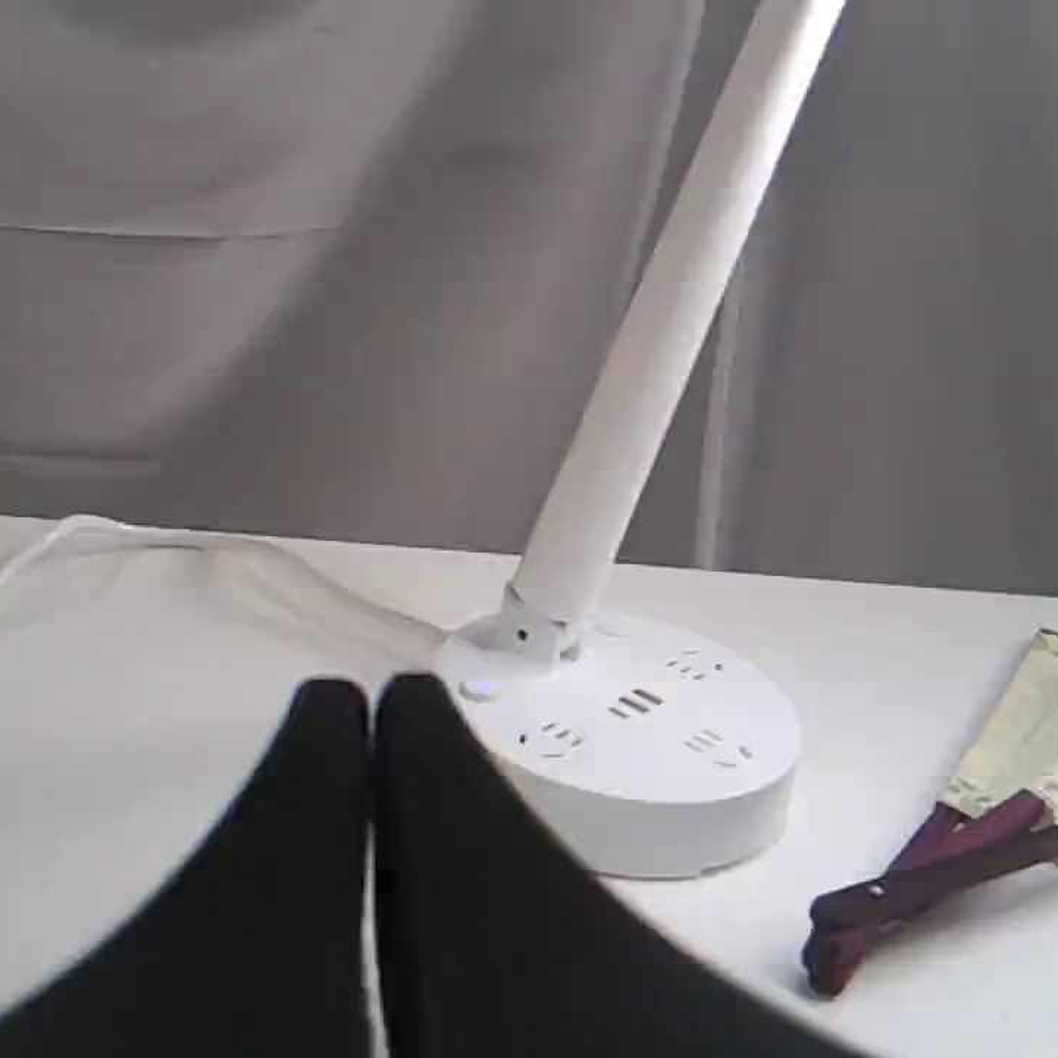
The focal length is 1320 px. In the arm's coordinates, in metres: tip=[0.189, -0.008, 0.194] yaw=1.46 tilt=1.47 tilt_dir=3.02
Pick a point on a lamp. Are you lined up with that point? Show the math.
Lamp: at (651, 766)
Going straight down, the gripper lands: below the image
Gap right in the image ~ 0.128 m
Gap up in the image ~ 0.283 m
Image right, in the arm's axes = (cos(yaw), sin(yaw)) = (cos(1.46), sin(1.46)) = (0.111, 0.994)
Image up, in the arm's axes = (-sin(yaw), cos(yaw)) = (-0.994, 0.111)
Move = gap right * image right + gap up * image up = 0.128 * (0.111, 0.994) + 0.283 * (-0.994, 0.111) = (-0.267, 0.159) m
Target = tip + move = (0.189, -0.008) + (-0.267, 0.159) = (-0.078, 0.151) m
Length of the move = sqrt((-0.267)**2 + 0.159**2) = 0.311 m
Lined up (within 0.02 m)? 0.311 >= 0.02, so no
